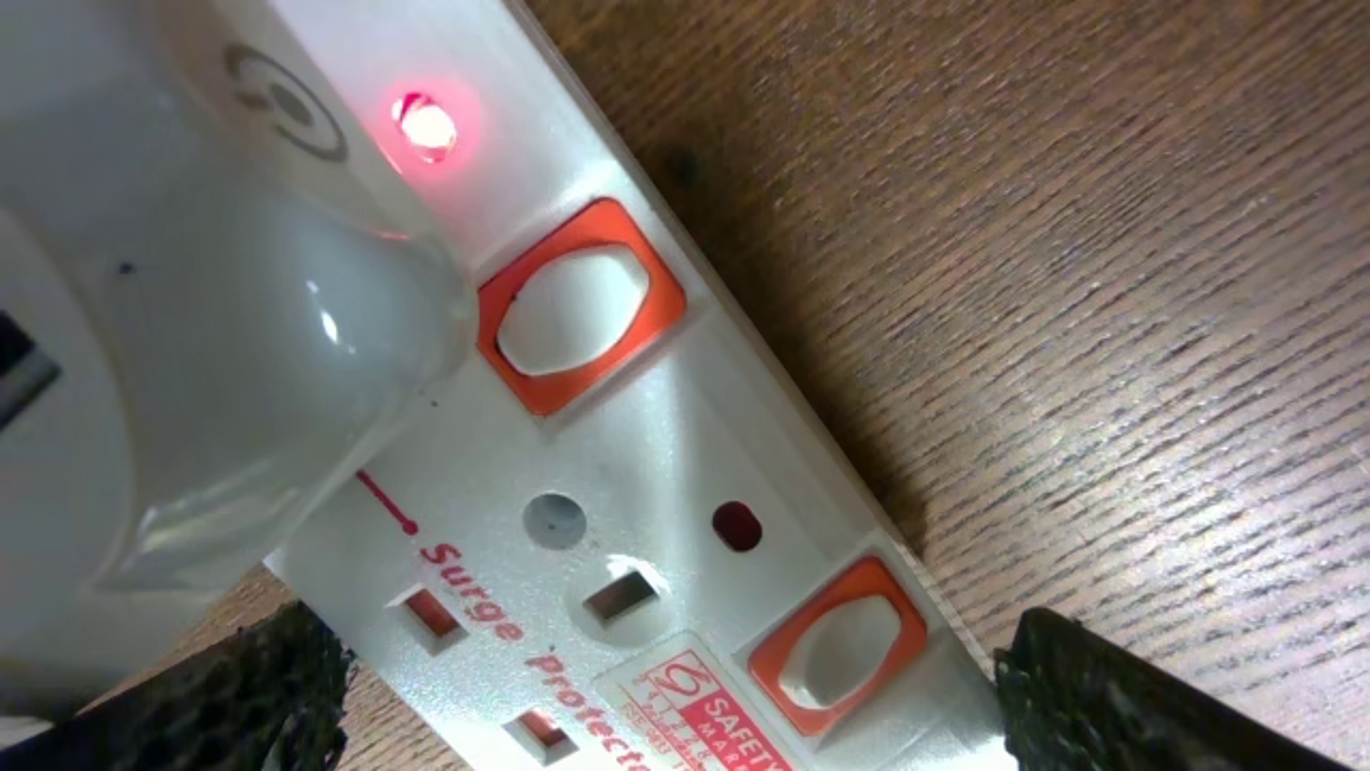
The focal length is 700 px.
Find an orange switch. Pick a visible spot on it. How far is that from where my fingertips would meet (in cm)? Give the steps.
Where the fingertips would meet: at (677, 638), depth: about 9.5 cm
Orange switch: at (848, 641), depth: about 8.7 cm
Forward = object depth - fingertip depth = 8.7 - 9.5 = -0.8 cm
Right of the fingertips: about 2.2 cm
Down from the fingertips: about -0.2 cm
Distance = sqrt(forward^2 + right^2 + down^2) = sqrt((-0.8)^2 + 2.2^2 + (-0.2)^2) = 2.3 cm
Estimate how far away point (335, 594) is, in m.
0.09
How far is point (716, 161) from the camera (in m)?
0.09
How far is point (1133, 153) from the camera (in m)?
0.09
